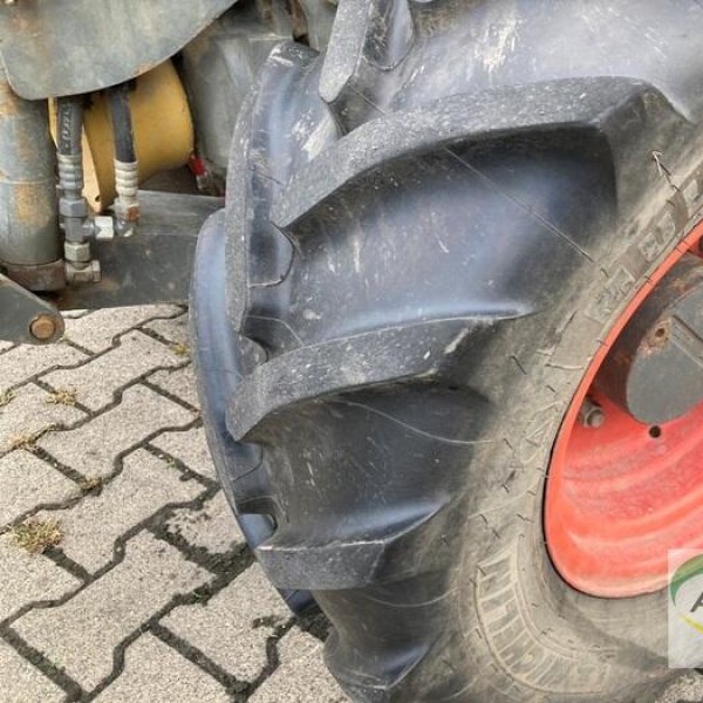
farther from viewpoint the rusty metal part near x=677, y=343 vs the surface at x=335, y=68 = The rusty metal part near x=677, y=343.
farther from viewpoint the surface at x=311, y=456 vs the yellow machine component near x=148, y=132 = The yellow machine component near x=148, y=132.
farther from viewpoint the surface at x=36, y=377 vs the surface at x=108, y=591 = The surface at x=36, y=377.
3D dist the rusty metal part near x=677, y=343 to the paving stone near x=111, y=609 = 0.81 m.
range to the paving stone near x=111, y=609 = 1.83 m.
